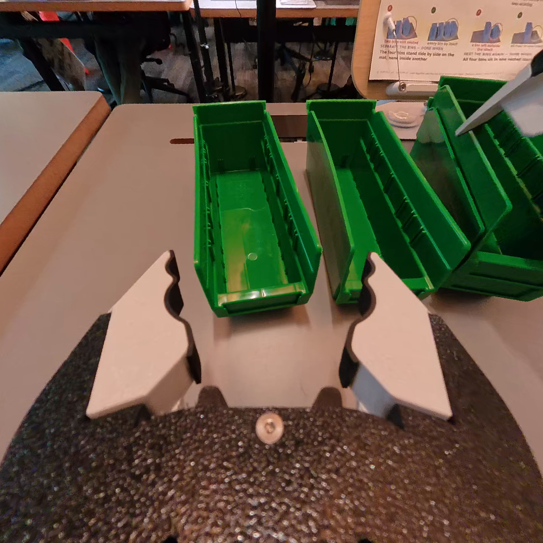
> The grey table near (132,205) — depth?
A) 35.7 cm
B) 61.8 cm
A)
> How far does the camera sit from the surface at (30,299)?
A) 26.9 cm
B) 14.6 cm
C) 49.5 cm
A)
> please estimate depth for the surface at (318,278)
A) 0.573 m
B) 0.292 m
B)
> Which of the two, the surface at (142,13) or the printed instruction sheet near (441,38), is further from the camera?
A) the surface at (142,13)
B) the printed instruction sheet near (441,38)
A)
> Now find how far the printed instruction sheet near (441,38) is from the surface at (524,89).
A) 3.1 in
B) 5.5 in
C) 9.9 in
C)
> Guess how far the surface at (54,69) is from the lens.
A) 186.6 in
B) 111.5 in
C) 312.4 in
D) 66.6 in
D)
